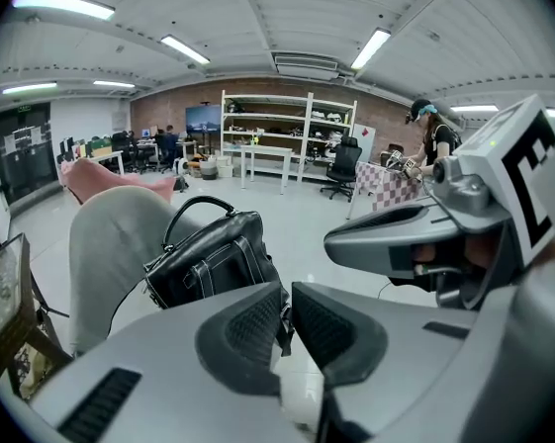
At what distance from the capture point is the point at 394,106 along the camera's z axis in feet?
8.248

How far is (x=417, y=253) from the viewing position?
0.069 meters

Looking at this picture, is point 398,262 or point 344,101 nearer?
point 398,262

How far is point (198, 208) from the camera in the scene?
185.2 centimetres

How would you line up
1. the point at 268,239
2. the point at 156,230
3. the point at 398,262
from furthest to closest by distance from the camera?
the point at 268,239 → the point at 156,230 → the point at 398,262

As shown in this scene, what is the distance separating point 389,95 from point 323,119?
74.38 inches

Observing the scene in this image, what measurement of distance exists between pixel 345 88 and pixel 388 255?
14.221 feet

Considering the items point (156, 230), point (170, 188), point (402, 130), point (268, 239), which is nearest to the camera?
point (156, 230)

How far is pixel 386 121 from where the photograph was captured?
2.726 m

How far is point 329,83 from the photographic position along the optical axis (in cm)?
256.3

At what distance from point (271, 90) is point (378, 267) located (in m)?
4.260

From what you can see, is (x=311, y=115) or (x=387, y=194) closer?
(x=387, y=194)

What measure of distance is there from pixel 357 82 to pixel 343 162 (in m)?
2.190

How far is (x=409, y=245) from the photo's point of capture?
7.2 centimetres

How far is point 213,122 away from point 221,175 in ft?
5.065

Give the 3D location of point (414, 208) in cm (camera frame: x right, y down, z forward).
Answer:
(11.7, -1.0, 10.1)

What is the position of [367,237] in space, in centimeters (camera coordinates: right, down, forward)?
(6.2, 1.2, 9.5)

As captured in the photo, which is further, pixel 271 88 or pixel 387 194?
pixel 271 88

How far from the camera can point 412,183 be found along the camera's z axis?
113.2 cm

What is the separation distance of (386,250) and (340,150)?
313.9cm

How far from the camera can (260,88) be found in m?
2.890

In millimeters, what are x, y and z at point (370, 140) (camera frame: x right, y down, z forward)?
(2094, -1796, 2760)

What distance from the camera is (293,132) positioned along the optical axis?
9.937 feet
